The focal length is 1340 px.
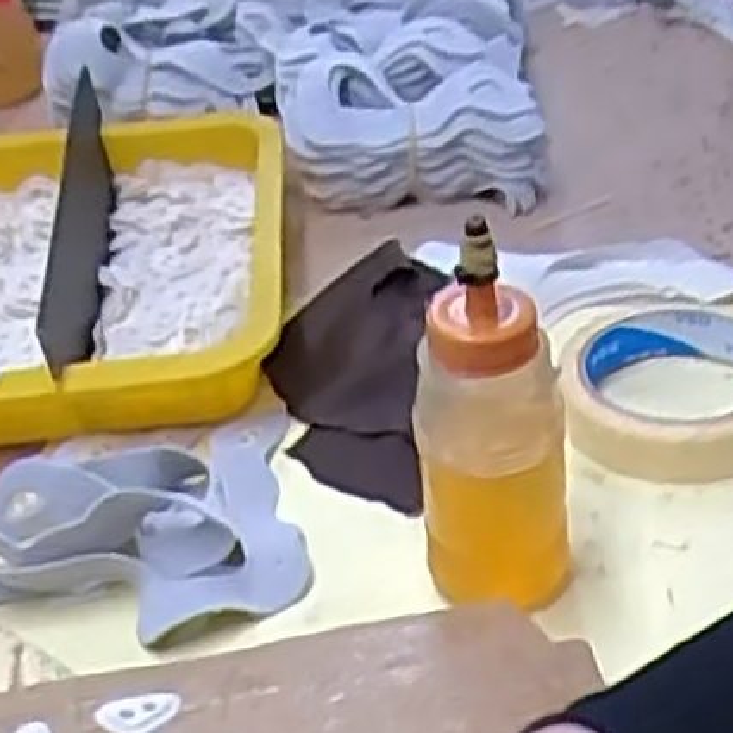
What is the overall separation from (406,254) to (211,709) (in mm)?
294

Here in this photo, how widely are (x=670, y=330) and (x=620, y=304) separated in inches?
1.69

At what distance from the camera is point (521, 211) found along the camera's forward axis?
2.305ft

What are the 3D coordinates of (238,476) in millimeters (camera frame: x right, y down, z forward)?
(-50, 44, 532)

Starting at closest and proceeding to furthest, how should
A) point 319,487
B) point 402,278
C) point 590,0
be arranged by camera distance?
1. point 319,487
2. point 402,278
3. point 590,0

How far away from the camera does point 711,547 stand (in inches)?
18.83

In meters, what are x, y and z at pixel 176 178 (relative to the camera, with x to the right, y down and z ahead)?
(-0.097, -0.095, 0.720)

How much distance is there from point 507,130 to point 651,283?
0.412 feet

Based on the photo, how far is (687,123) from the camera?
2.541 ft

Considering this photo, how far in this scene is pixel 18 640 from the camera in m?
0.48

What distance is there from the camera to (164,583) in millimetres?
473

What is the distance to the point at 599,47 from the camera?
873 millimetres

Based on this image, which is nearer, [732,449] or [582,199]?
[732,449]

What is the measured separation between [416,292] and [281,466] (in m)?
0.12

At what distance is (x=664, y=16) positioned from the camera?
89.0 centimetres

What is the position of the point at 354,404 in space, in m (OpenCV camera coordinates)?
(-0.005, 0.016, 0.566)

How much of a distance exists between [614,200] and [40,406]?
1.056ft

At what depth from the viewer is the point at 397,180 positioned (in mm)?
714

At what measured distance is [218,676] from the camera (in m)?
0.42

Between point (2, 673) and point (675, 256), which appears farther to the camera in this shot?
point (675, 256)

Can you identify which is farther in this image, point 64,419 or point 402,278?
point 402,278

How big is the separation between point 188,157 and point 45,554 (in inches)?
12.53

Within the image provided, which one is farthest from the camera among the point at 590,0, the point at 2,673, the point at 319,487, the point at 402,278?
the point at 590,0
